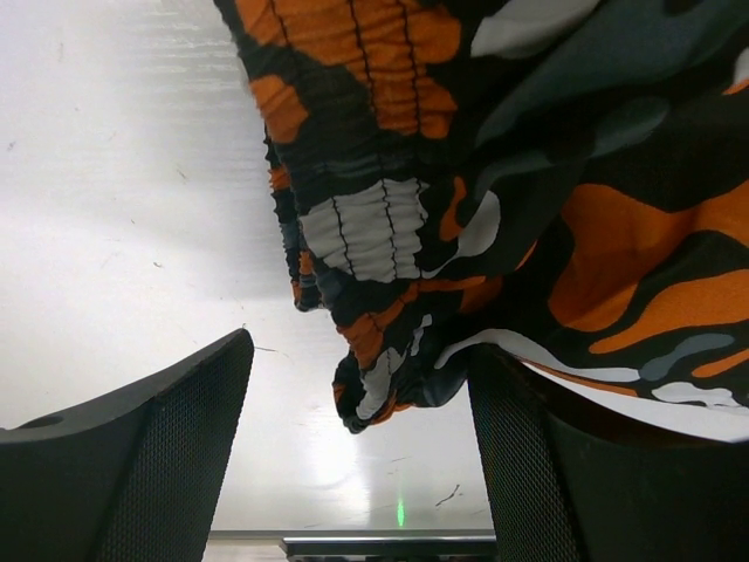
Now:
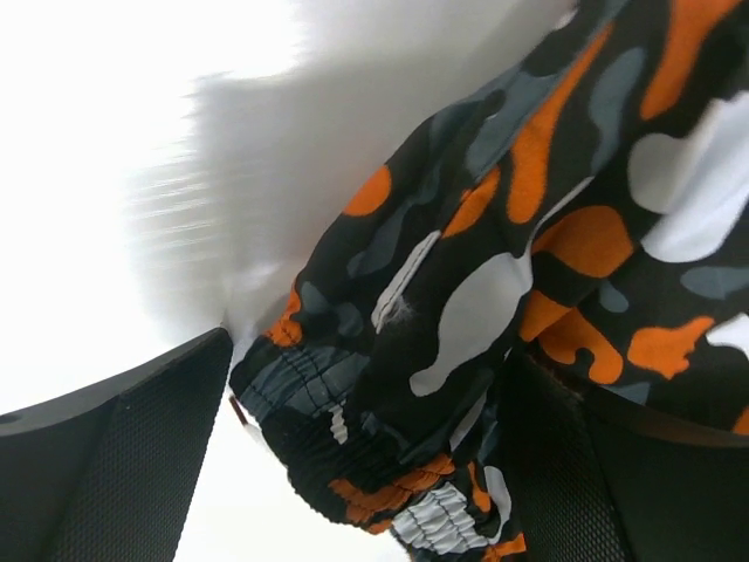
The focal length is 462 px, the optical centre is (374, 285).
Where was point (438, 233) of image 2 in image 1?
moved
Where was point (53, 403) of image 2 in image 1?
on the gripper
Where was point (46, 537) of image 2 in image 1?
on the gripper
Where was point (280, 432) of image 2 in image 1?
moved
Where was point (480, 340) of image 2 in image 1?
moved
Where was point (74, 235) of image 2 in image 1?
out of view
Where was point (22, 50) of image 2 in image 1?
out of view
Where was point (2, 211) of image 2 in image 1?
out of view
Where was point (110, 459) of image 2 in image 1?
on the gripper
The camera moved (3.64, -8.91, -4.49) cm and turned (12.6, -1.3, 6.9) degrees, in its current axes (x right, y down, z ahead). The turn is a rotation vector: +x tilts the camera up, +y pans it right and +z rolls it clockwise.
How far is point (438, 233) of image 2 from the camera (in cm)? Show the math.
In image 1: it moved, so can't triangulate
Estimated depth: about 10.0 cm
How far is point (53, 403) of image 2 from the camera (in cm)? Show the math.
In image 1: it moves with the camera, so can't triangulate
Estimated depth: about 8.6 cm
